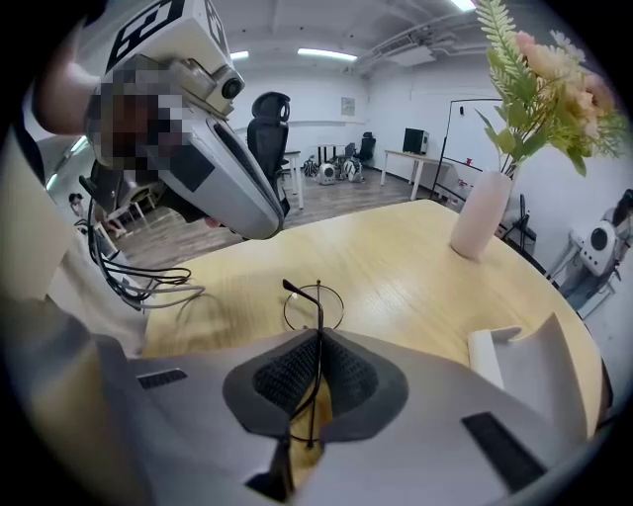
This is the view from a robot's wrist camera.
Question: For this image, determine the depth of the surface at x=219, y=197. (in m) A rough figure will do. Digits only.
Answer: 0.07

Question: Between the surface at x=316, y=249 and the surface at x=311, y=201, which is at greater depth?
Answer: surface at x=311, y=201

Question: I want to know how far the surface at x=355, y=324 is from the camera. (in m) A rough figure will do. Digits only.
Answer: 0.12

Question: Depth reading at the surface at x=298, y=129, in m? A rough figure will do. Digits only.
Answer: 3.23

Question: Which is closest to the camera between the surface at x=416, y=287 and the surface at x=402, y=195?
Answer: surface at x=416, y=287

